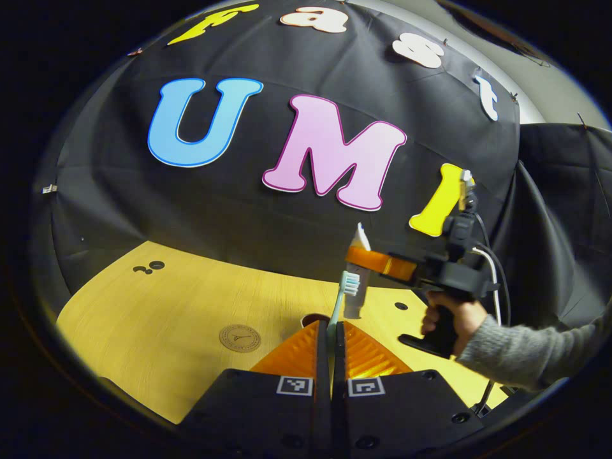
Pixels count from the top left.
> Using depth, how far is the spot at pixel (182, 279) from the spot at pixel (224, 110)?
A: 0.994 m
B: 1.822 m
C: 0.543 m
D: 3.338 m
C
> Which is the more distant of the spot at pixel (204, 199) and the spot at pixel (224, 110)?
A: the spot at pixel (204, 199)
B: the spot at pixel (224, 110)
A
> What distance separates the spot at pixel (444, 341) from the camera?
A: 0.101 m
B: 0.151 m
B
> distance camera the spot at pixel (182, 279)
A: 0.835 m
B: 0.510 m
B
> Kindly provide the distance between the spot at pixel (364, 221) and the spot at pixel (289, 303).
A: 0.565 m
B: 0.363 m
B
